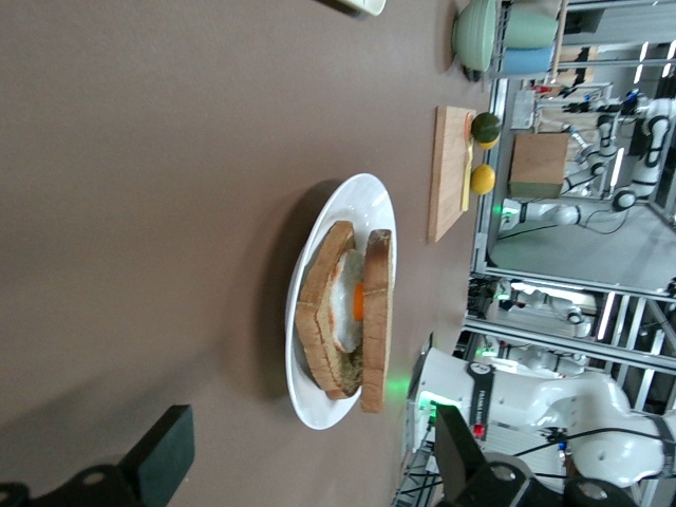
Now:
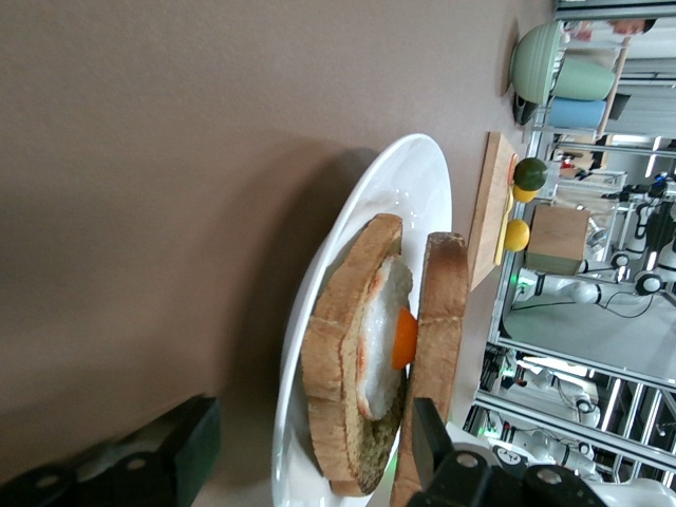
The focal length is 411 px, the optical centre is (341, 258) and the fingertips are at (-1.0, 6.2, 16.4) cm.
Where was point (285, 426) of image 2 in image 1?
[292, 360]
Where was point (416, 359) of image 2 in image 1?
[363, 315]
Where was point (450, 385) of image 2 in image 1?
[385, 328]
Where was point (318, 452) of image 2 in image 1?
[315, 375]
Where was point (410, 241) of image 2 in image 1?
[362, 232]
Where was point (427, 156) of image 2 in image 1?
[367, 184]
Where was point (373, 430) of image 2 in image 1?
[350, 359]
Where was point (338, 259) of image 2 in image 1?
[312, 259]
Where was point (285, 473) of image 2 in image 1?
[296, 388]
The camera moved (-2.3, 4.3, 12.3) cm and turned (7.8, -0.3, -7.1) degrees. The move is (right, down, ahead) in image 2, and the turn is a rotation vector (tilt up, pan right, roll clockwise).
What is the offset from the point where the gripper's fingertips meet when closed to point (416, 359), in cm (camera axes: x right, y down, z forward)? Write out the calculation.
Match in image 1: (363, 315)
Lens distortion: small
Without the rotation = (363, 315) rotated by (-7.8, 0.3, 7.1) degrees = (355, 376)
Parallax in x = 355 - 416 = -61 px
Pixels from centre = 355 - 341 = 14 px
Depth = (focal length * move right - pixels from centre * move ahead) / parallax = (411 * (-2.3) - 14 * 12.3) / (-61) = (-945.3 - 172.2) / (-61) = -1117.5 / (-61) = 18.3 cm
Right of the camera = (x - centre x) * depth / focal length = (416 - 341) * 18.3 / 411 = 3.3 cm
Down from the camera = (y - centre y) * depth / focal length = (359 - 258) * 18.3 / 411 = 4.5 cm
From the fingertips = (right, down, depth) - fingertips = (3.3, 4.5, 18.3) - (-1.0, 6.2, 16.4) = (4.3, -1.7, 1.9) cm
Between the fingers? no
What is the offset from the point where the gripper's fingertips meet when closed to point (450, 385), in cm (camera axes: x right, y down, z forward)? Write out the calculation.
Match in image 1: (385, 328)
Lens distortion: small
Without the rotation = (385, 328) rotated by (-7.8, 0.3, 7.1) degrees = (376, 393)
Parallax in x = 376 - 450 = -74 px
Pixels from centre = 376 - 341 = 35 px
Depth = (focal length * move right - pixels from centre * move ahead) / parallax = (411 * (-2.3) - 35 * 12.3) / (-74) = (-945.3 - 430.5) / (-74) = -1375.8 / (-74) = 18.6 cm
Right of the camera = (x - centre x) * depth / focal length = (450 - 341) * 18.6 / 411 = 4.9 cm
Down from the camera = (y - centre y) * depth / focal length = (385 - 258) * 18.6 / 411 = 5.7 cm
From the fingertips = (right, down, depth) - fingertips = (4.9, 5.7, 18.6) - (-1.0, 6.2, 16.4) = (5.9, -0.5, 2.2) cm
Between the fingers? no
